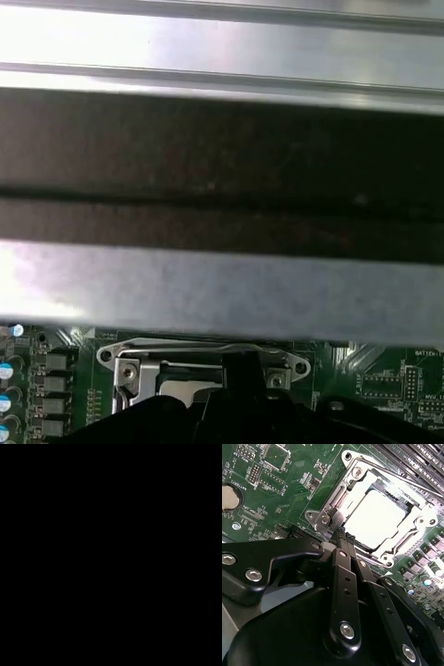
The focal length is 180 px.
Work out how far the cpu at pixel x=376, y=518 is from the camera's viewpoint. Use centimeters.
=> 15.5 centimetres
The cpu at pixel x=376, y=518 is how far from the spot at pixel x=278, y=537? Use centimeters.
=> 8.4 centimetres
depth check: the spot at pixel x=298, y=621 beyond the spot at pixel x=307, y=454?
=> no
